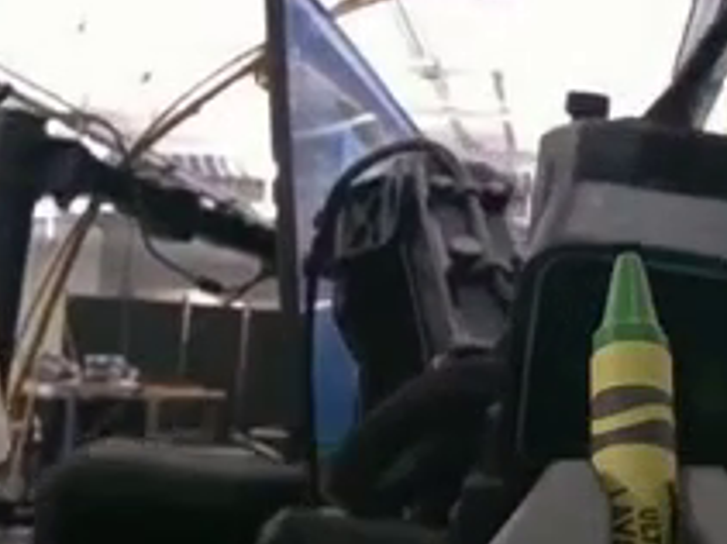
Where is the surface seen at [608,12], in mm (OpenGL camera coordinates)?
(950, 1003, -4259)

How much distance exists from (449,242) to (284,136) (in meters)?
0.484

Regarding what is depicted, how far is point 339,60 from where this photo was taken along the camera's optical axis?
41.71 inches

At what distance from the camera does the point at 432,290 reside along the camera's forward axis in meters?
0.433

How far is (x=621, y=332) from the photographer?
4.50 inches

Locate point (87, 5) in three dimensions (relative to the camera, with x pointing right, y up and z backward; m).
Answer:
(-0.991, 0.981, -4.372)

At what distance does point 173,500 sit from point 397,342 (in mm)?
335

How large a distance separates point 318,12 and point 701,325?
89.1 centimetres

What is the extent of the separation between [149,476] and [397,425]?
124 millimetres

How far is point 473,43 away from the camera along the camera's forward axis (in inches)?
177.23

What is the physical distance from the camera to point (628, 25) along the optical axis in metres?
4.303

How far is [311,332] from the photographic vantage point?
841 millimetres

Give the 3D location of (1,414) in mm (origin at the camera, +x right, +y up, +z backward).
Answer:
(-153, -62, -508)

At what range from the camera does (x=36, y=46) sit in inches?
180.23

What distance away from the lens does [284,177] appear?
35.98 inches

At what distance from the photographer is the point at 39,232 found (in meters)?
1.087
